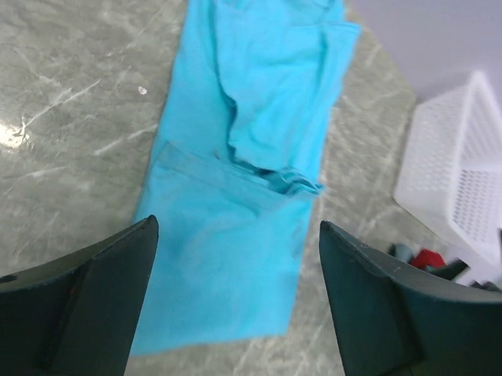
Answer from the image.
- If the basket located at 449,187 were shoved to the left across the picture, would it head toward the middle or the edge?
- the middle
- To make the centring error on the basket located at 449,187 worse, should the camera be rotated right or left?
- left
